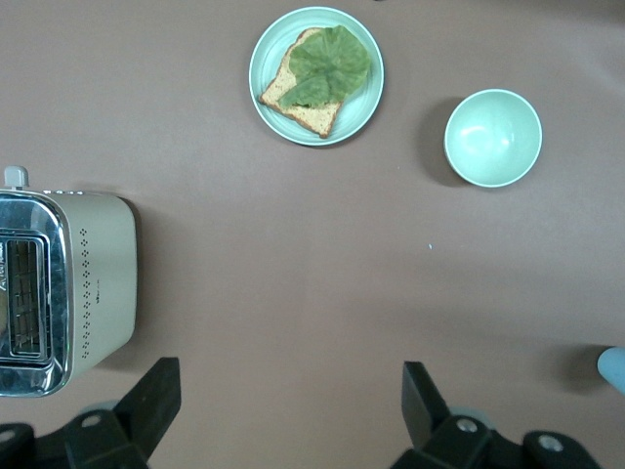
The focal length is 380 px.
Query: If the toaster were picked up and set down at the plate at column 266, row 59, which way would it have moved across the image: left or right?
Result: right
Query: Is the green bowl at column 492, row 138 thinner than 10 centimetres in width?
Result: no
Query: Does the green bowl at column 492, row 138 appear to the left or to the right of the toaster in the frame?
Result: right
